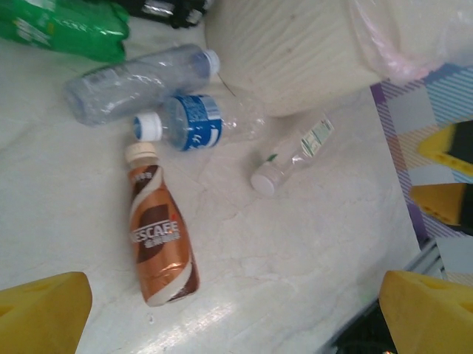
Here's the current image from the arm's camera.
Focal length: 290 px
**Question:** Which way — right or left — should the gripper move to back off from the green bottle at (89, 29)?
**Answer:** Right.

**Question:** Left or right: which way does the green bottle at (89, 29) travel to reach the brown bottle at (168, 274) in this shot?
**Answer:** Right.

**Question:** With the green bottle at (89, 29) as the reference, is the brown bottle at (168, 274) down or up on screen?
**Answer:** Down.

